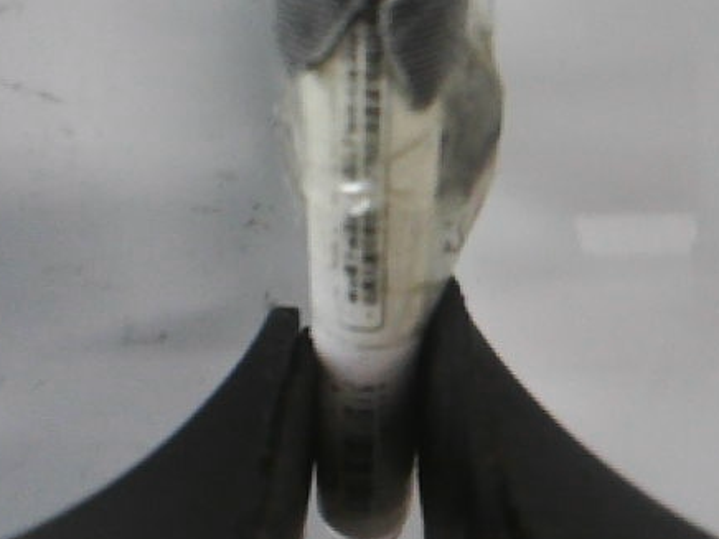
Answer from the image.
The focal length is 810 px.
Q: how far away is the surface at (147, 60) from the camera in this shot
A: About 15.2 cm.
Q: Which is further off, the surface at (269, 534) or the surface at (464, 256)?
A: The surface at (464, 256).
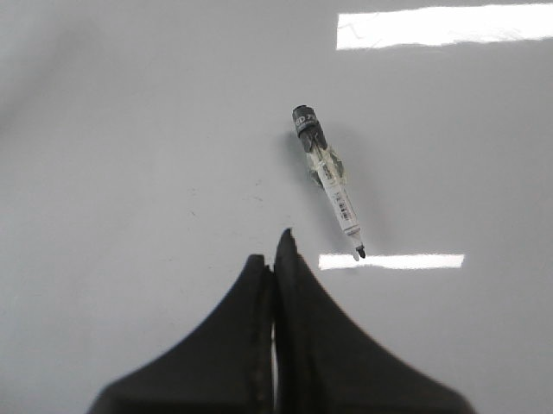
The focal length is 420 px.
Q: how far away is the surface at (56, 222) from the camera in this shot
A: About 37.0 cm.
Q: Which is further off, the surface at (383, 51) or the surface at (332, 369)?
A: The surface at (383, 51).
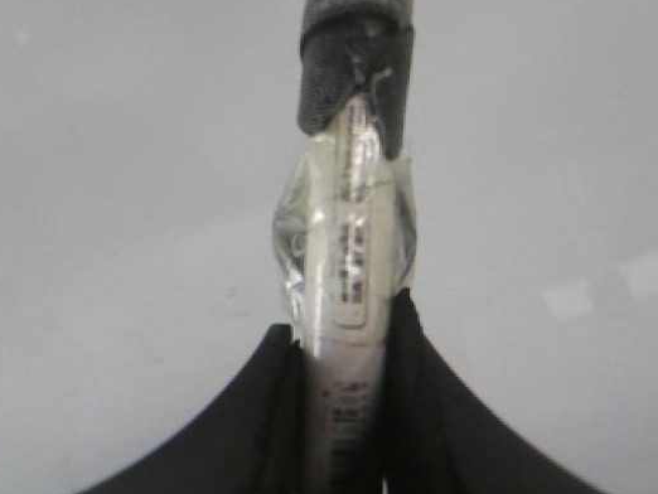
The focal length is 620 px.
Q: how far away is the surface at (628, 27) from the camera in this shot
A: About 27.8 cm.
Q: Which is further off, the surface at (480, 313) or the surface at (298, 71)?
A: The surface at (480, 313).
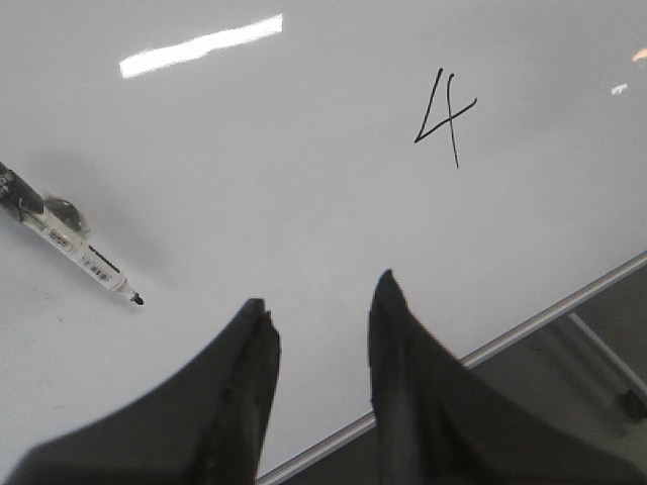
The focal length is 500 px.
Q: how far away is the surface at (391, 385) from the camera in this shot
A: About 9.3 cm.
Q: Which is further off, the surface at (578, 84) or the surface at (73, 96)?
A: The surface at (578, 84).
